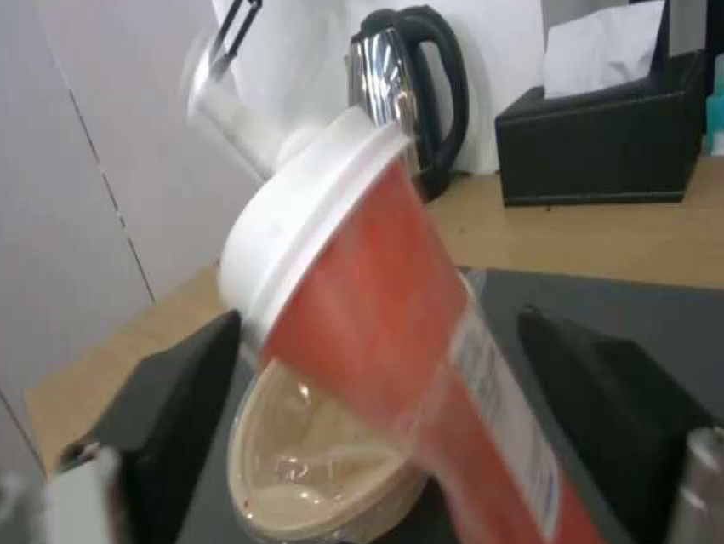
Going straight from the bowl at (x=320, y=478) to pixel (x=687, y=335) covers two hundred eighty-one millimetres.
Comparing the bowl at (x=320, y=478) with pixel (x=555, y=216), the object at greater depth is pixel (x=555, y=216).
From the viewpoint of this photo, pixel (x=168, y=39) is one thousand one hundred twenty-eight millimetres away.
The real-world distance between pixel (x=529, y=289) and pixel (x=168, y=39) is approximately one thousand one hundred fifteen millimetres.
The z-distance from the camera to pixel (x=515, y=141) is five hundred forty-eight millimetres.
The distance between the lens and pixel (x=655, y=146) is four hundred sixty millimetres.
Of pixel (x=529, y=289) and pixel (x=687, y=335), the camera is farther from pixel (x=529, y=289).
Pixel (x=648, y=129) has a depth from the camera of four hundred fifty-six millimetres.
